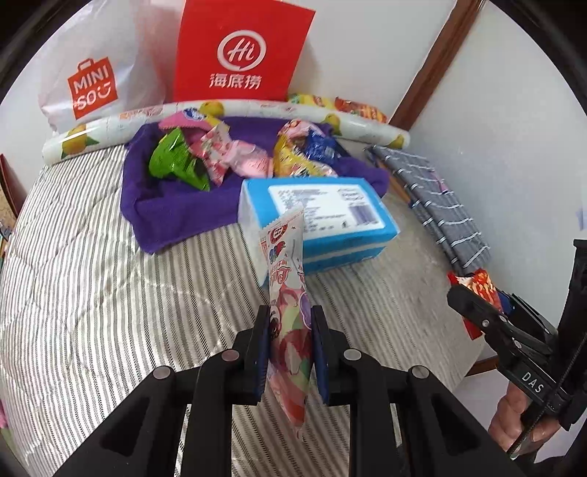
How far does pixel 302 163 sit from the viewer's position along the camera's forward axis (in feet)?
0.878

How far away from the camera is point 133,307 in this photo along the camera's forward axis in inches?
6.36

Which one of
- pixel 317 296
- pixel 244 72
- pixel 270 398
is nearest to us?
pixel 270 398

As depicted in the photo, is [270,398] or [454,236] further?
[454,236]

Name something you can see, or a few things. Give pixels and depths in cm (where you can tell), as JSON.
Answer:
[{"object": "white Miniso bag", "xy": [91, 84]}, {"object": "red paper bag", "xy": [239, 55]}, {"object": "purple towel", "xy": [176, 205], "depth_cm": 19.1}, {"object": "blue tissue pack", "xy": [319, 217], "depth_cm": 19.9}, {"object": "long pink candy packet", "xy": [288, 300], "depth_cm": 10.6}, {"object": "fruit-printed roll", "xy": [109, 128]}]

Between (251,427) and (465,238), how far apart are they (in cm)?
48.4

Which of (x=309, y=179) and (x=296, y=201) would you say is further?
(x=309, y=179)

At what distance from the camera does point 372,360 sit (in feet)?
0.239

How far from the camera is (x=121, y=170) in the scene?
243 millimetres

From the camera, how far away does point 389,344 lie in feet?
0.690

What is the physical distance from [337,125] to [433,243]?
305 millimetres

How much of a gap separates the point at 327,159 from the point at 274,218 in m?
0.205

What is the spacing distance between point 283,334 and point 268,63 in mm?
433

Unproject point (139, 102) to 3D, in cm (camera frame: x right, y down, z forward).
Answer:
(-25.5, -26.0, 25.2)

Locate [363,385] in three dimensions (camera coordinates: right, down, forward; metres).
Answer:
(0.024, 0.042, 0.061)

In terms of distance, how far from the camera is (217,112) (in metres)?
0.304

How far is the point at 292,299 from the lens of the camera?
0.350 feet

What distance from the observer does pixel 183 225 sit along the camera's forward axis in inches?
7.89
